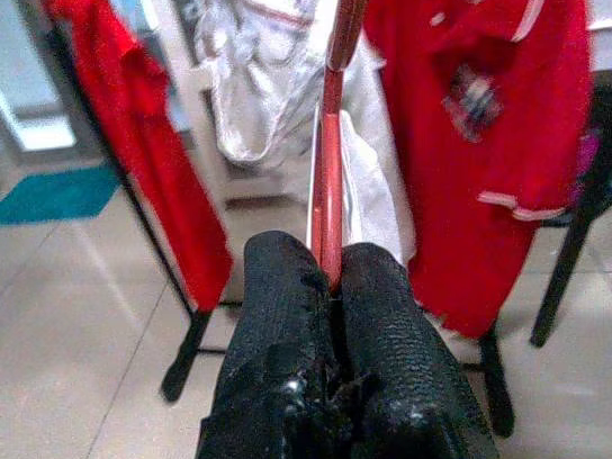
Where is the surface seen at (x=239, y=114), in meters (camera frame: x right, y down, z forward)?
(-0.106, -0.183, 0.711)

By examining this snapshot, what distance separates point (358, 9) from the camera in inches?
3.54

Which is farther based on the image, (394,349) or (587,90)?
(587,90)

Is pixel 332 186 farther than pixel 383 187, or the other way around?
pixel 383 187

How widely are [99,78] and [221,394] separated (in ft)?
2.457

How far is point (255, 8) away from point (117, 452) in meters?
0.893

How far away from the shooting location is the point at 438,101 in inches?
24.24

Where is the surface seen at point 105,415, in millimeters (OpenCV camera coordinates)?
(-448, 415, 1006)

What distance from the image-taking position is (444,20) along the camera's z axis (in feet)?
1.823

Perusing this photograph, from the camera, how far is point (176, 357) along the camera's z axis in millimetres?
1083

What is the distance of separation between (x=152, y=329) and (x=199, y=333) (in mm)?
145

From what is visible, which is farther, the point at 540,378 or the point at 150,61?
the point at 540,378

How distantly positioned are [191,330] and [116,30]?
74.0 cm

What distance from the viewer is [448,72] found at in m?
0.579

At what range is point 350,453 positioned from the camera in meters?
0.062

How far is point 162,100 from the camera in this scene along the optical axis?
63.8cm

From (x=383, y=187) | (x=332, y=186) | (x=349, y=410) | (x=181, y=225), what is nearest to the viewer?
(x=349, y=410)

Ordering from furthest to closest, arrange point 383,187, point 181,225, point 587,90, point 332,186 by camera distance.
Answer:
point 181,225 > point 587,90 > point 383,187 > point 332,186

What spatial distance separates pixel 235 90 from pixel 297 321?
688mm

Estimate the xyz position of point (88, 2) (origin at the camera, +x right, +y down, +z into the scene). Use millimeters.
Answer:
(-275, -287, 552)

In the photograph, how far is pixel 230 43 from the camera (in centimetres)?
68.7

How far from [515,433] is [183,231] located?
2.352 feet

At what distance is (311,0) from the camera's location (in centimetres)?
53.0
